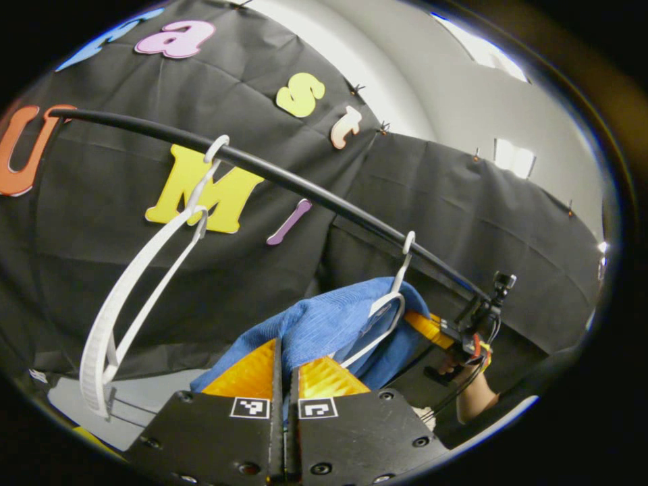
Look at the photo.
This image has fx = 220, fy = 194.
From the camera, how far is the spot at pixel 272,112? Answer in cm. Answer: 55.6 cm
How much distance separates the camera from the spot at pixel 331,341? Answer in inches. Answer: 5.1 in
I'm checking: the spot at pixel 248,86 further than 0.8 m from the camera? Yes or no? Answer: no
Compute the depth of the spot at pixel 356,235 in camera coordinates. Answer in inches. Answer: 42.1 in
